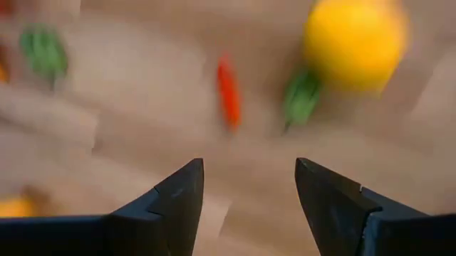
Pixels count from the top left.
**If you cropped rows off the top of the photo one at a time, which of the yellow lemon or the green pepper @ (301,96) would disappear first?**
the yellow lemon

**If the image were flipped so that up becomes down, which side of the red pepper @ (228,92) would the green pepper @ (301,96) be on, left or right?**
right

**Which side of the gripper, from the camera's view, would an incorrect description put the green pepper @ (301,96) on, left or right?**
left

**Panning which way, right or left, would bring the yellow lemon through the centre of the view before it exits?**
right

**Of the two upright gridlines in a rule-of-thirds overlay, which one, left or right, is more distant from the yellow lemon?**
left

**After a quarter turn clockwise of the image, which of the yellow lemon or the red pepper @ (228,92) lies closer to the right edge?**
the yellow lemon

